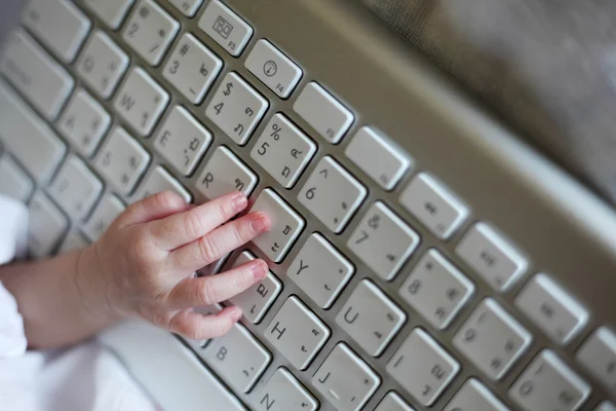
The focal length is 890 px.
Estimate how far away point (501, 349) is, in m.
0.22
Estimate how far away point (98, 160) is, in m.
0.27
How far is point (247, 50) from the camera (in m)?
0.24
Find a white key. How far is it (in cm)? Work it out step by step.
Location: (492, 339)
Edges: (475, 308), (509, 368)
Size in pixels = √((509 - 475)² + (368 - 308)²) = 69 px
Physical size ≈ 1.7 cm
Distance = focal length · physical size / size in pixels = 890 · 1.7 / 69 = 21.9 cm
